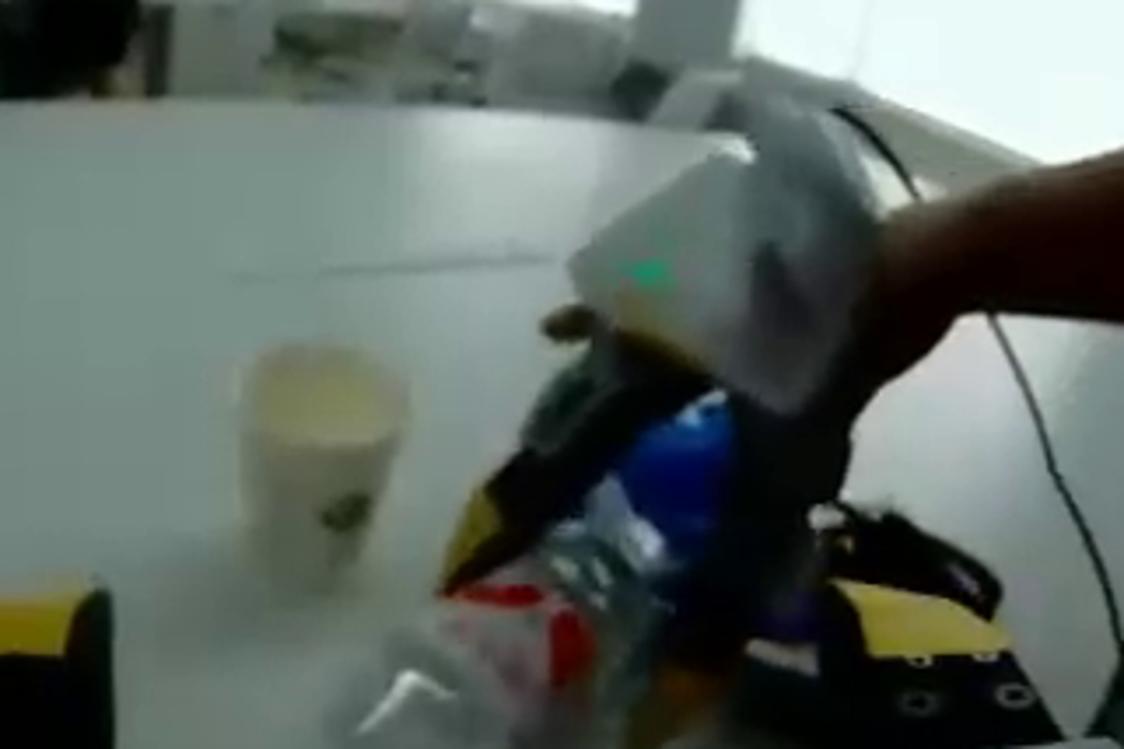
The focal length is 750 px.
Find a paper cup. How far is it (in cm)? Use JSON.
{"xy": [327, 407], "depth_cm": 29.0}
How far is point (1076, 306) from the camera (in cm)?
19.2
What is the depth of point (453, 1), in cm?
287.7
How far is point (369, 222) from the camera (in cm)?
68.8
